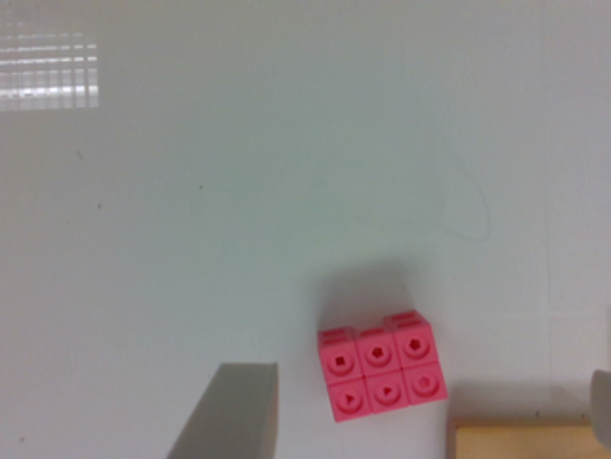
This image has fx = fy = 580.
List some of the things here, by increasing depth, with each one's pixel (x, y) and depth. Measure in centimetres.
- pink plastic cube block: [377, 352], 29.8 cm
- pink plastic cube block: [386, 391], 29.8 cm
- pink plastic cube block: [338, 360], 29.8 cm
- pink plastic cube block: [348, 400], 29.9 cm
- pink plastic cube block: [415, 343], 29.9 cm
- pink plastic cube block: [426, 383], 30.0 cm
- wooden block: [510, 438], 31.5 cm

